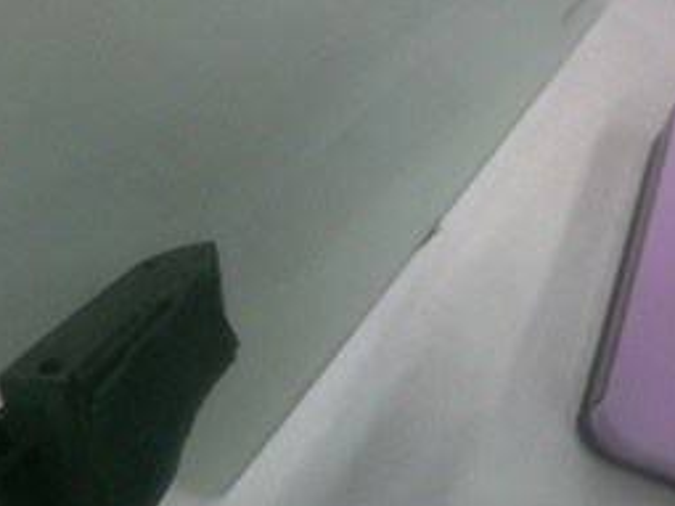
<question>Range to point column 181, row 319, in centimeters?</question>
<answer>Approximately 7.9 centimeters.</answer>
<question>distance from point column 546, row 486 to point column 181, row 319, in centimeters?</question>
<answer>Approximately 10.5 centimeters.</answer>
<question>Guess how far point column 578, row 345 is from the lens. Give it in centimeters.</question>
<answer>Approximately 15.2 centimeters.</answer>
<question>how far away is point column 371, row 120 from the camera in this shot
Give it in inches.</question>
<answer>Approximately 5.4 inches.</answer>
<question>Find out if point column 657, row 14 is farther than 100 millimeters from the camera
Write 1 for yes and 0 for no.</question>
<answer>1</answer>
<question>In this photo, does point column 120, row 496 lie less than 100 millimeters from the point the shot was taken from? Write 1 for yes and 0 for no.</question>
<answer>1</answer>
